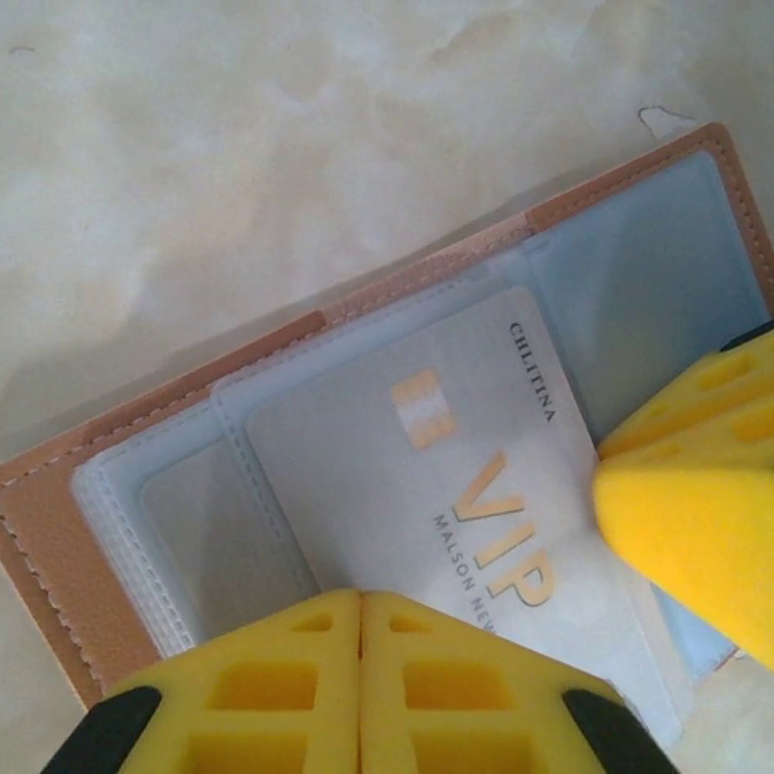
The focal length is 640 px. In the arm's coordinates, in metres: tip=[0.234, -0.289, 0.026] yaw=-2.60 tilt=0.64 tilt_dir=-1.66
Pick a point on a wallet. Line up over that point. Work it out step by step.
Wallet: at (395, 442)
Where the gripper would land: (327, 600)
Offset right in the picture ≈ 0.007 m
Offset up in the picture ≈ 0.026 m
Picture right, in the arm's axes = (cos(yaw), sin(yaw)) = (cos(-2.60), sin(-2.60)) = (-0.857, -0.516)
Picture up, in the arm's axes = (-sin(yaw), cos(yaw)) = (0.516, -0.857)
Move = offset right × picture right + offset up × picture up = 0.007 × (-0.857, -0.516) + 0.026 × (0.516, -0.857) = (0.007, -0.026) m
New position = tip + move = (0.234, -0.289) + (0.007, -0.026) = (0.241, -0.315) m
Length of the move = √(0.007² + (-0.026)²) = 0.027 m
Lined up before moving (within 0.02 m)? 0.027 ≥ 0.02, so no
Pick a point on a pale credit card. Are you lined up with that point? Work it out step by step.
Pale credit card: at (428, 466)
Where the gripper would land: (327, 600)
Offset right in the picture ≈ 0.013 m
Offset up in the picture ≈ 0.023 m
Picture right, in the arm's axes = (cos(yaw), sin(yaw)) = (cos(-2.60), sin(-2.60)) = (-0.857, -0.516)
Picture up, in the arm's axes = (-sin(yaw), cos(yaw)) = (0.516, -0.857)
Move = offset right × picture right + offset up × picture up = 0.013 × (-0.857, -0.516) + 0.023 × (0.516, -0.857) = (0.001, -0.026) m
New position = tip + move = (0.234, -0.289) + (0.001, -0.026) = (0.235, -0.315) m
Length of the move = √(0.001² + (-0.026)²) = 0.026 m
Lined up (within 0.02 m)? 0.026 ≥ 0.02, so no
